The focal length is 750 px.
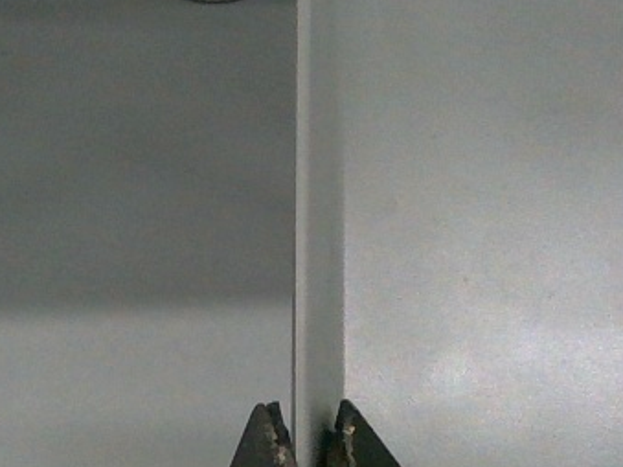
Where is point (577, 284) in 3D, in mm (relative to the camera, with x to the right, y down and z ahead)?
(40, 8, 119)

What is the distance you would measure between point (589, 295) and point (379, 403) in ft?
0.124

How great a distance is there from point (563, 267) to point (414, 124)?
0.033 meters

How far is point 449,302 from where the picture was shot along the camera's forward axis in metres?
0.114

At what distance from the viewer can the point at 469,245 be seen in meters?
0.120

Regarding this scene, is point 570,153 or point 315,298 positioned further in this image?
point 570,153

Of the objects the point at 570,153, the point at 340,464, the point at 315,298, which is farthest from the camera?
the point at 570,153

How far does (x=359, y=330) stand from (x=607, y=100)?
63mm

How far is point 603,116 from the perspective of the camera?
0.133 metres

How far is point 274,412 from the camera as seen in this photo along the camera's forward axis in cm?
9.0

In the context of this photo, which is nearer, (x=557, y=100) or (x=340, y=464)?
(x=340, y=464)

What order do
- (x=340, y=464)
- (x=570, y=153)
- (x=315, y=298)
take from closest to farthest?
1. (x=340, y=464)
2. (x=315, y=298)
3. (x=570, y=153)

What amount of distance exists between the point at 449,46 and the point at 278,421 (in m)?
0.077

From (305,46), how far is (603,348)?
6.2cm

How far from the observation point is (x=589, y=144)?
0.131 metres

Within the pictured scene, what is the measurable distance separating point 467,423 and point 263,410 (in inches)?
1.25

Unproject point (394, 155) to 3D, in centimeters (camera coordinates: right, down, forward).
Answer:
(1.3, -1.3, 12.4)

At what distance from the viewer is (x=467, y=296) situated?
11.5 cm

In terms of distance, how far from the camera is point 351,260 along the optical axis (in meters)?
0.114

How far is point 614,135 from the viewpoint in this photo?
0.432 ft

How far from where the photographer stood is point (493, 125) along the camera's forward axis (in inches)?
5.15

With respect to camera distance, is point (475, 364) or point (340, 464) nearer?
point (340, 464)

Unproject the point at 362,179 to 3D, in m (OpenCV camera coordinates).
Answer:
(0.008, -0.009, 0.121)
